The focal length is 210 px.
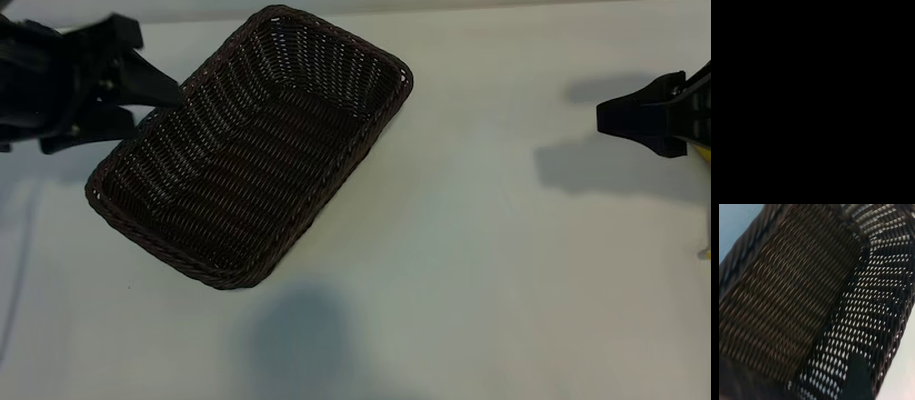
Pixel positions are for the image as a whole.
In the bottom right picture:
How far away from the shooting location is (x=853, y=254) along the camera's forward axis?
1.153 ft

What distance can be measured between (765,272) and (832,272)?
109mm

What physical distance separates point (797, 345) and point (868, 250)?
191 millimetres

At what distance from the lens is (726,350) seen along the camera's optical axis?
0.256 meters

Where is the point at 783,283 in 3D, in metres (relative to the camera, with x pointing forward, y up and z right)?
(0.289, 0.026, -0.046)

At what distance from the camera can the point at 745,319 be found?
0.870 feet

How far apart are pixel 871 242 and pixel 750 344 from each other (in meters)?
0.242

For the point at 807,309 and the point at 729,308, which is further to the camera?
the point at 807,309

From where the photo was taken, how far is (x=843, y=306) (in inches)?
12.67

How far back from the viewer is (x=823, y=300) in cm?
32.6

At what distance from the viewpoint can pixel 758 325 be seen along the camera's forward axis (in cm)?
27.5

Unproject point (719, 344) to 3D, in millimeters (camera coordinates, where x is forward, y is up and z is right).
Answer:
(252, -50, -114)

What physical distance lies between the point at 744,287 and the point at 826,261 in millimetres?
130

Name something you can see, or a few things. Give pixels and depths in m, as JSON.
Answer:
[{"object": "basket", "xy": [789, 285], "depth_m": 0.294}]

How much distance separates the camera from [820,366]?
0.293 meters

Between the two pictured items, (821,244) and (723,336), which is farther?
(821,244)

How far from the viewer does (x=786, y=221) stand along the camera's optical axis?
0.937ft
